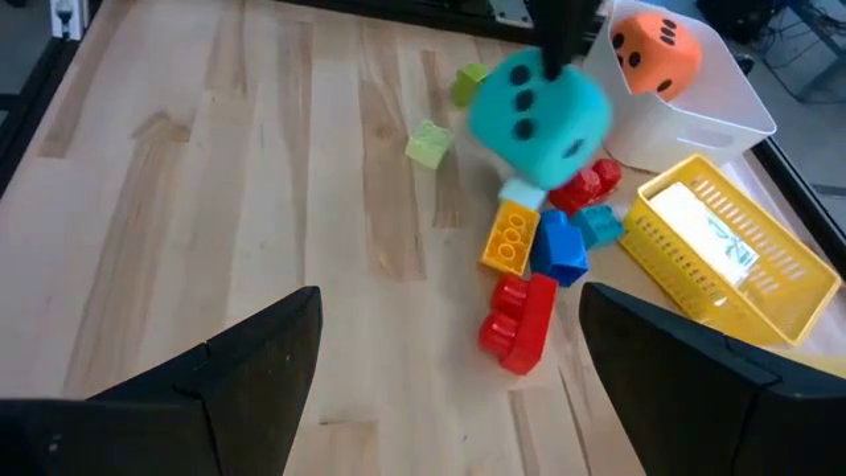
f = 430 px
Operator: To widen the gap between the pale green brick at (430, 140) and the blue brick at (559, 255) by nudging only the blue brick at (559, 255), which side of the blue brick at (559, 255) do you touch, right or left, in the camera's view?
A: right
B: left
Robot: B
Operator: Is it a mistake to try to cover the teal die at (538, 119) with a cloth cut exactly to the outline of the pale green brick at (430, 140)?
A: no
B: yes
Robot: B
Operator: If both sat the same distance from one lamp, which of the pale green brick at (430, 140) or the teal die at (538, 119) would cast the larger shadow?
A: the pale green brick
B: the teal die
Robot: B
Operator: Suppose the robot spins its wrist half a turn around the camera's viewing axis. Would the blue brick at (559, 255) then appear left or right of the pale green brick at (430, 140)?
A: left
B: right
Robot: A
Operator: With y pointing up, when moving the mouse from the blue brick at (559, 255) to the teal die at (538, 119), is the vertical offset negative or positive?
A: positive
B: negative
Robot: A
